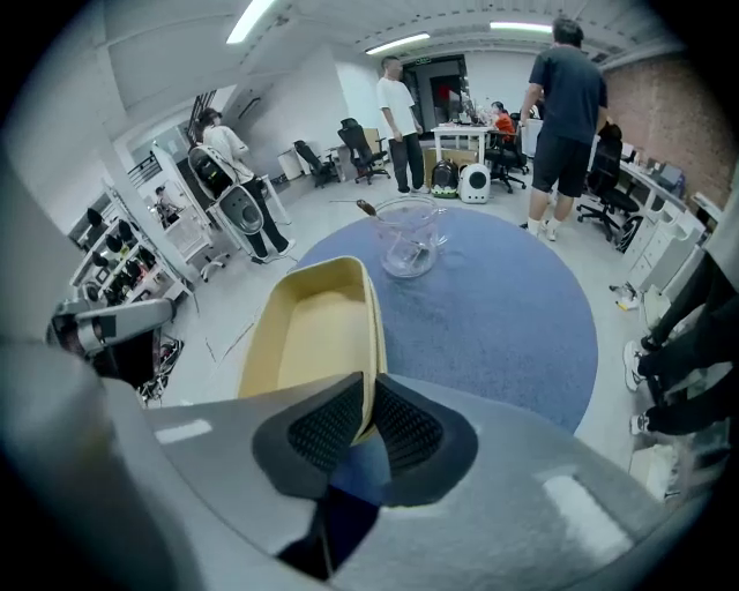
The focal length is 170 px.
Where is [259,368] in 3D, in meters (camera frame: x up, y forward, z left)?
(-0.070, 0.135, 0.100)

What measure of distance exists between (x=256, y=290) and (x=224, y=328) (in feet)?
1.437

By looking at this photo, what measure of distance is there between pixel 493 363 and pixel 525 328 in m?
0.061

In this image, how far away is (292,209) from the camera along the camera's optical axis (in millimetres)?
2728

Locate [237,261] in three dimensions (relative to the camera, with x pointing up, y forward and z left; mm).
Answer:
(393, 1960, 1744)

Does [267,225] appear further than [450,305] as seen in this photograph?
Yes

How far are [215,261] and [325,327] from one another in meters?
2.765

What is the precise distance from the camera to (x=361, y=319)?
160 millimetres

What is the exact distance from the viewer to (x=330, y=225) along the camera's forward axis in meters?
1.928

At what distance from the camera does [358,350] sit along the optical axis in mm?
147

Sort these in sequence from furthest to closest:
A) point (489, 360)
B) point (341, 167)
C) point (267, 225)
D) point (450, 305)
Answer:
1. point (341, 167)
2. point (267, 225)
3. point (450, 305)
4. point (489, 360)

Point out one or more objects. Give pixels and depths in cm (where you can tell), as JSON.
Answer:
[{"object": "yellow container", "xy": [308, 333], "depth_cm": 16.7}, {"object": "glass bowl", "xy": [409, 244]}]

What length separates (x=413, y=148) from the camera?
5.240ft

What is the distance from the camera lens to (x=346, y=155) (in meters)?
2.816

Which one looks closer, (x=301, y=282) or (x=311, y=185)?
(x=301, y=282)

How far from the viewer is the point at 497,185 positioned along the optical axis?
5.919 feet

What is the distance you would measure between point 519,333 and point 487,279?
0.084 metres

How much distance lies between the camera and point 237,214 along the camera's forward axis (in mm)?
1295
